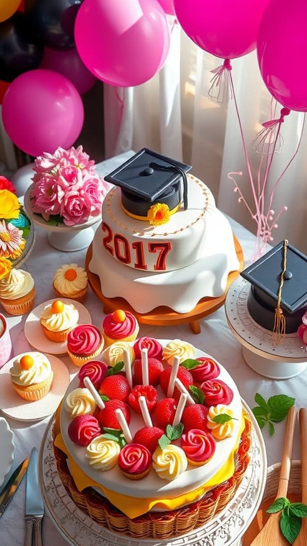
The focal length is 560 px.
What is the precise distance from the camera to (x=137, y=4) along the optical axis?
141cm

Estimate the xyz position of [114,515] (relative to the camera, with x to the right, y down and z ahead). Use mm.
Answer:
(-65, 404, 935)

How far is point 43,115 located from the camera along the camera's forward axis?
1.73m

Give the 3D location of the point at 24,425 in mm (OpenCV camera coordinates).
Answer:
(-282, 333, 1222)

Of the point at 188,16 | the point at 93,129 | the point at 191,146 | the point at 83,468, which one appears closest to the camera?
the point at 83,468

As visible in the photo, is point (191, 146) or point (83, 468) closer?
point (83, 468)

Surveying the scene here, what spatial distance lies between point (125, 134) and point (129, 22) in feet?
2.68

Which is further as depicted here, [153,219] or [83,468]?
[153,219]

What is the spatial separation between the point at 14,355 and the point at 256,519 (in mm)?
660

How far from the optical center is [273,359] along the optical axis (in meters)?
1.17

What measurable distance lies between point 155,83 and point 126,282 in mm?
1067

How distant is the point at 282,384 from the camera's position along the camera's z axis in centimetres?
129

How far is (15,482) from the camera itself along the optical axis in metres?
1.12

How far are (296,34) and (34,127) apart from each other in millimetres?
990

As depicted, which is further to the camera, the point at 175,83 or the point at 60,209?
the point at 175,83

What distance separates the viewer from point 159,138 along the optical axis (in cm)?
229

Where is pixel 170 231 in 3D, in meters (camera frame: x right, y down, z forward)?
(0.04, -0.09, 1.27)

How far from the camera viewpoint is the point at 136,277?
1.32m

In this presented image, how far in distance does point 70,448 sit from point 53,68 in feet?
4.46

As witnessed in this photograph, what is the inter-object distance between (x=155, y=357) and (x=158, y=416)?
0.46 ft

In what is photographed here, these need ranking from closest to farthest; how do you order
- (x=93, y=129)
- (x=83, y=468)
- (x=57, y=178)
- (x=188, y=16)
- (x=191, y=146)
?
(x=83, y=468), (x=188, y=16), (x=57, y=178), (x=191, y=146), (x=93, y=129)

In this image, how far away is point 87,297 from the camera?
149 cm

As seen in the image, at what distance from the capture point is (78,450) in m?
0.97
